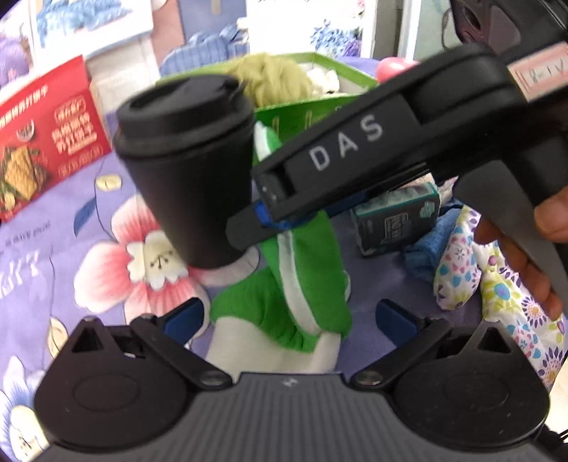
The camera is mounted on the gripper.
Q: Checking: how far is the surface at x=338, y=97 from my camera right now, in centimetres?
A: That's 25.1 centimetres.
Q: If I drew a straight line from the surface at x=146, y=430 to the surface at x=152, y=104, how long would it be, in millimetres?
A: Best guess: 145 millimetres.
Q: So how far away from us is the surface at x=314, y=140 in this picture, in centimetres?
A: Roughly 6.9 centimetres from the viewpoint.
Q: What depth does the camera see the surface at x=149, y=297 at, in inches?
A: Depth: 6.6 inches.
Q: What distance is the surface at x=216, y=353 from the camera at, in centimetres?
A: I'd estimate 14.3 centimetres.
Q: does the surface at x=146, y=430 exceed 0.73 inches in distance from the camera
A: Yep.
